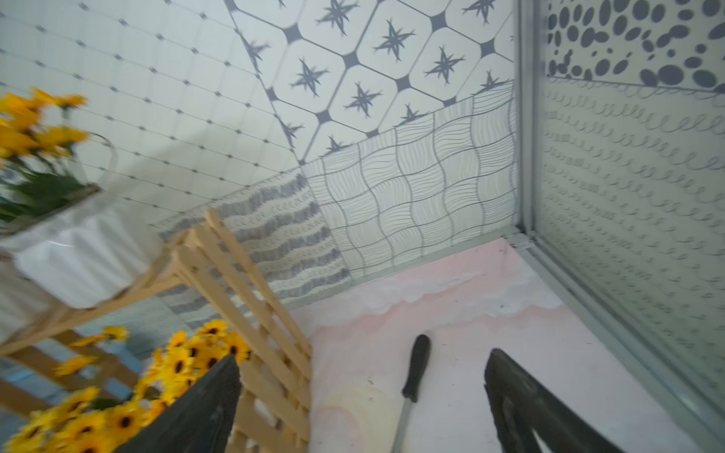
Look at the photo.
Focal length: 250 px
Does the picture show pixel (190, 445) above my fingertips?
No.

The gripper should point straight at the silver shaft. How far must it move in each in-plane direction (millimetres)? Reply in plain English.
Adjust 62 millimeters right and 266 millimeters down.

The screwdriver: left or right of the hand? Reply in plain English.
Looks like right.

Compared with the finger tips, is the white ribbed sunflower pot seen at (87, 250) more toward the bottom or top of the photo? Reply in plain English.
The white ribbed sunflower pot seen at (87, 250) is closer to the top edge than the finger tips.

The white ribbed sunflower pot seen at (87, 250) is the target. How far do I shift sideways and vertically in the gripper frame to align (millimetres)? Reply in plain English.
It's 259 millimeters left and 42 millimeters down in the gripper's frame.

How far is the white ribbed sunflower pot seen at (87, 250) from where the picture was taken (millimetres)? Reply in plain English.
The depth is 239 millimeters.

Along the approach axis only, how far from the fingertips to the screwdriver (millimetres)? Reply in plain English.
About 202 millimeters along the axis.

